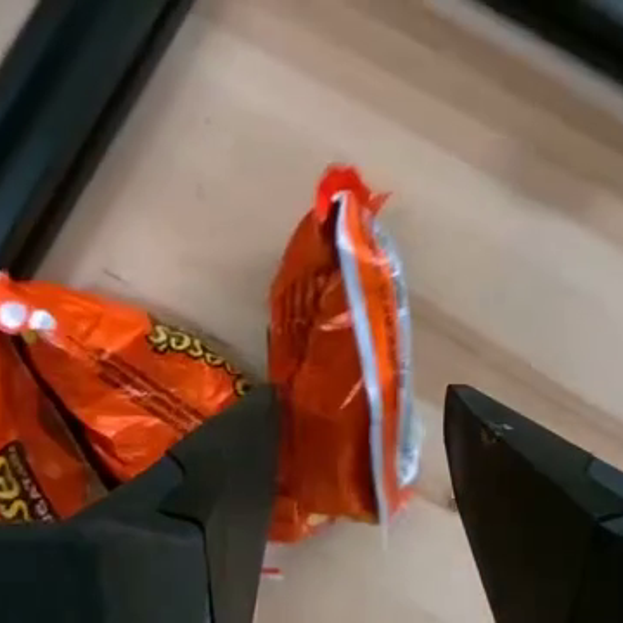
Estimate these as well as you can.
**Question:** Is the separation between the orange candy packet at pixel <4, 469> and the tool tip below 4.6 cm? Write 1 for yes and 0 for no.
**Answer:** 0

